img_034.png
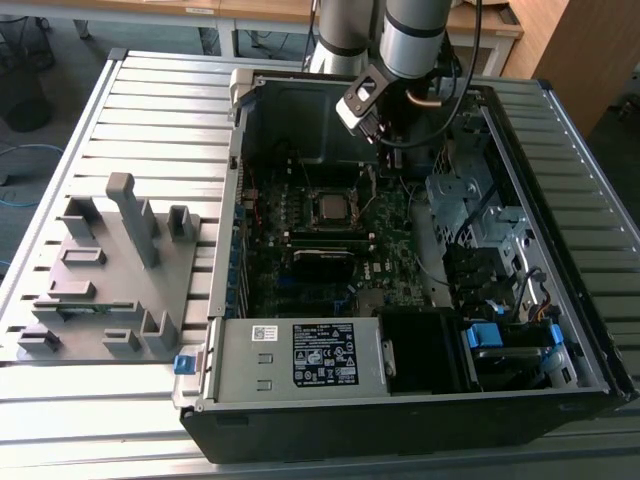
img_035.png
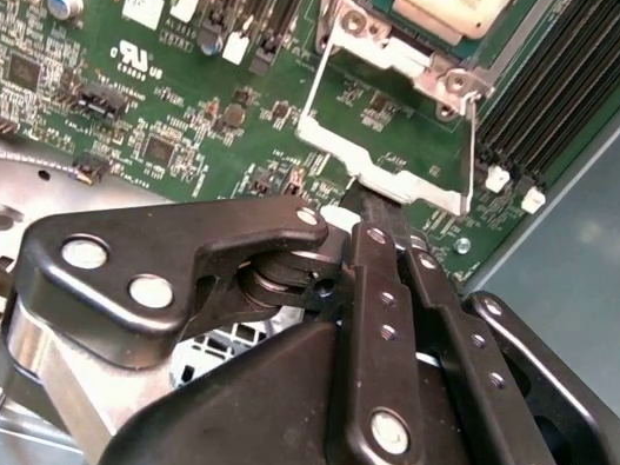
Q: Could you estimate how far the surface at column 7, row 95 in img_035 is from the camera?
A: Estimated at 0.196 m.
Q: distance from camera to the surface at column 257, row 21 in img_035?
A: About 0.171 m.
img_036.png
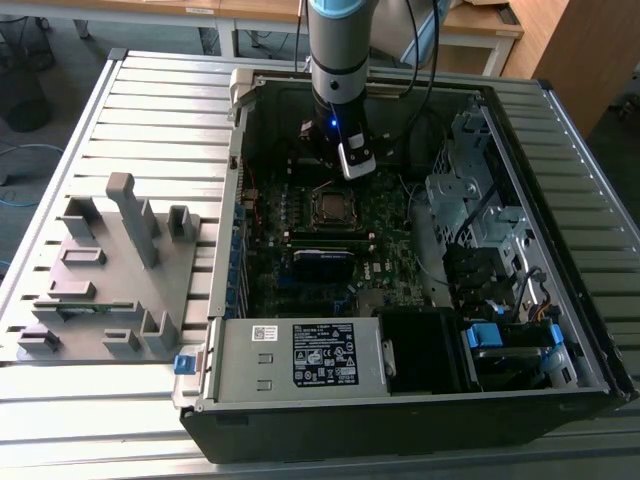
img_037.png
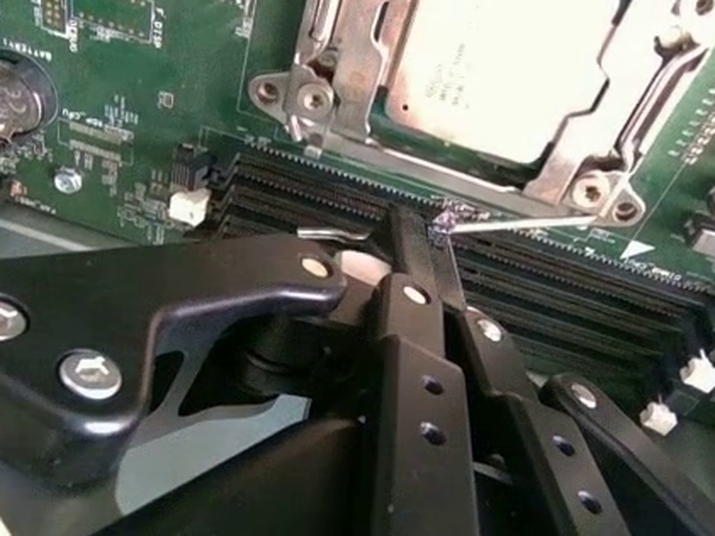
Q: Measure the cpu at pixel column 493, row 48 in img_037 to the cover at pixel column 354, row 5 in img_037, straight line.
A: Looks like 0.031 m.
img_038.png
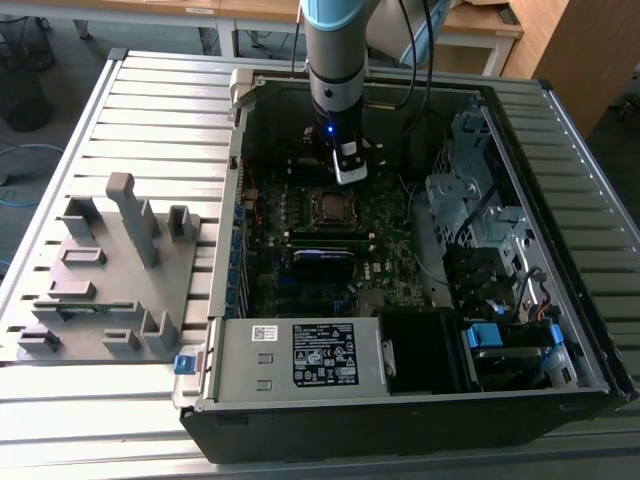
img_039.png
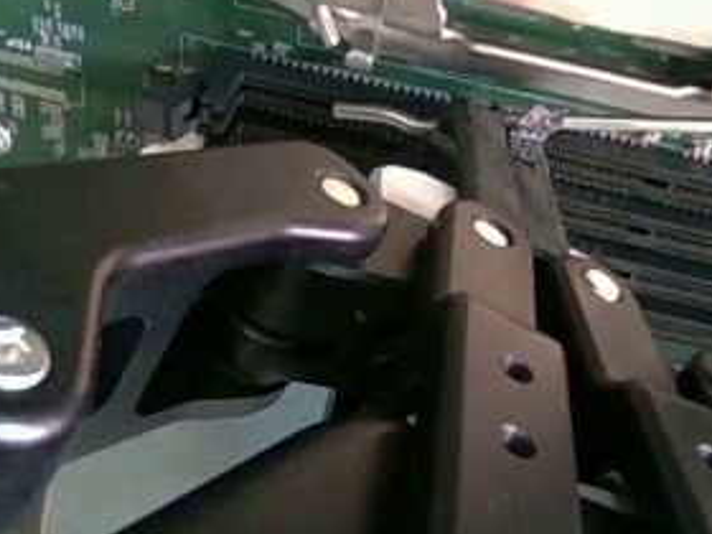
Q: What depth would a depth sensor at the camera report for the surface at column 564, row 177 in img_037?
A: It's about 0.159 m away.
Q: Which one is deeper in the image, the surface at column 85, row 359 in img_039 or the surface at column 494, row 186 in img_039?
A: Looks like the surface at column 494, row 186 in img_039.
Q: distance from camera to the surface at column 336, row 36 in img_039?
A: I'd say 0.153 m.
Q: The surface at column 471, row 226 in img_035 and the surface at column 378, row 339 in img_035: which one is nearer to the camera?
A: Pretty sure it's the surface at column 378, row 339 in img_035.
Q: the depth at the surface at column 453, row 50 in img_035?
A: Roughly 0.171 m.
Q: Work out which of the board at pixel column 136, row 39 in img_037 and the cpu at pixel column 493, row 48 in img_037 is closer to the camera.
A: That's the cpu.
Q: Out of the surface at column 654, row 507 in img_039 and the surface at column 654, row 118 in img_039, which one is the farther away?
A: It would be the surface at column 654, row 118 in img_039.
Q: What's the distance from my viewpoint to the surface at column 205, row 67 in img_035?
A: Estimated at 0.186 m.
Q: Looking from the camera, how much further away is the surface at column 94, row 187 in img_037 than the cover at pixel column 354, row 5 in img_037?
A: 0.051 m more distance.
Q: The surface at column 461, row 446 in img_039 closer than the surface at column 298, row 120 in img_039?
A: Yes.
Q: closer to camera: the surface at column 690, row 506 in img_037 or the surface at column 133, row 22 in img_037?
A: That would be the surface at column 690, row 506 in img_037.
